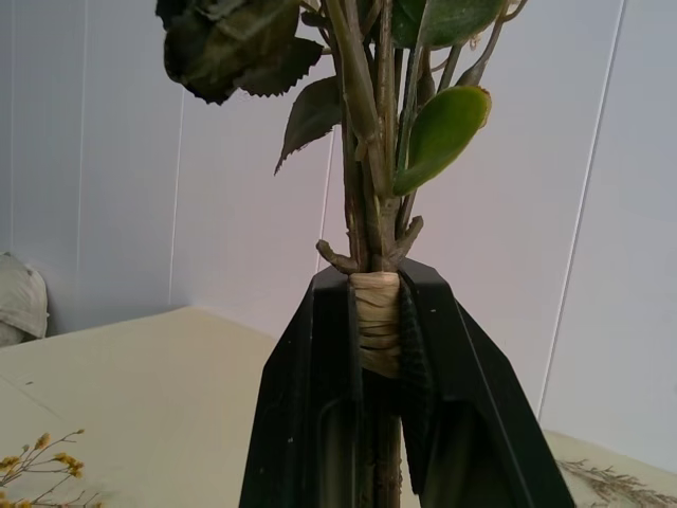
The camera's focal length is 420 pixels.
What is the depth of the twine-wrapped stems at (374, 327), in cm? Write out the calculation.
Real size ≈ 1.9 cm
Opposite edges: (374, 272), (374, 372)
Size in the image = 372 − 272 = 100 px
Depth = focal length × real size / size in the image = 420 × 1.9 / 100 = 8.0 cm
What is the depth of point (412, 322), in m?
0.072
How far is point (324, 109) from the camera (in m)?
0.100
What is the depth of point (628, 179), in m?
0.531
